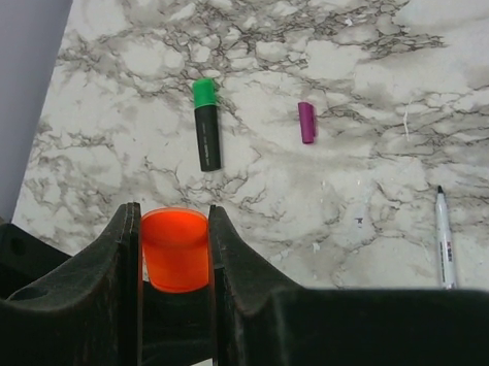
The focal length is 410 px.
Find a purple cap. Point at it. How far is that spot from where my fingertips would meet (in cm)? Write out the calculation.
Where the fingertips would meet: pixel (177, 218), depth ≈ 14.9 cm
Purple cap: pixel (307, 114), depth ≈ 39.7 cm
Ahead = object depth − fingertip depth = 39.7 − 14.9 = 24.8 cm
Right of the fingertips ≈ 11.9 cm
Down from the fingertips ≈ -6.9 cm
Straight-line distance = √(ahead² + right² + down²) = √(24.8² + 11.9² + (-6.9)²) = 28.4 cm
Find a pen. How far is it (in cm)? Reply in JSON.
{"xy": [448, 267], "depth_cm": 31.1}
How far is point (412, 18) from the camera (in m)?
0.37
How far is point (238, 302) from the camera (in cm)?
6.4
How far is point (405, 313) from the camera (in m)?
0.03
